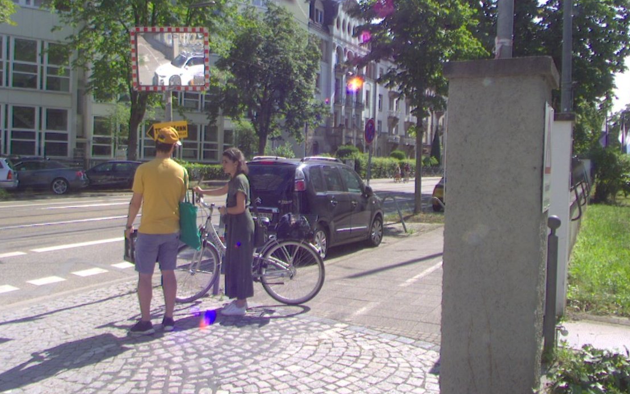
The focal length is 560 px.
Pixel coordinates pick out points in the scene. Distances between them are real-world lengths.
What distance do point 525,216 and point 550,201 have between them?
0.15 metres

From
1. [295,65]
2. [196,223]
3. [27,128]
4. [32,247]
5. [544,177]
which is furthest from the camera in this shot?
[295,65]

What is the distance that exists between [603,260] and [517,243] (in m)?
6.42

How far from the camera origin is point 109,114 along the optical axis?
1469 inches

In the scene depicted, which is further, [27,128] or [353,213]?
[27,128]

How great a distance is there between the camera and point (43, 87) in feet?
102

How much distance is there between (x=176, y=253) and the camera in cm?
510

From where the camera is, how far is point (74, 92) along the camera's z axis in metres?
32.2

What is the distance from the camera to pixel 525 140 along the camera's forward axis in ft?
8.91

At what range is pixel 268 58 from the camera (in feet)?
125

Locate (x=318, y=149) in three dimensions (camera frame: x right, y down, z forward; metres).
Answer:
(0.25, -5.00, 60.83)

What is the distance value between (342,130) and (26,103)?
3645 centimetres

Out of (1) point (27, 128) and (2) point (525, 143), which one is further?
(1) point (27, 128)

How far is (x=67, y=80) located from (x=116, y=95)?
3560 mm

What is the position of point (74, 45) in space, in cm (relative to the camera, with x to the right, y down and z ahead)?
(-1258, -760, 2795)

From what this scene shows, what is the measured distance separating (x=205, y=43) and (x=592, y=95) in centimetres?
2367

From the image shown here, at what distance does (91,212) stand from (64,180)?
339 inches

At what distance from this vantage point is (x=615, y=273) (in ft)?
24.2

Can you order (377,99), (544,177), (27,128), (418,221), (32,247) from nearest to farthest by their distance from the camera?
1. (544,177)
2. (32,247)
3. (418,221)
4. (27,128)
5. (377,99)

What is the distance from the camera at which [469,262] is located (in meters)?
9.29

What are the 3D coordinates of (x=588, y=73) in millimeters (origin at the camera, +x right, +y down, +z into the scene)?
(12502, -5476, 26182)

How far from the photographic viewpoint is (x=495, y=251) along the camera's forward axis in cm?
1041
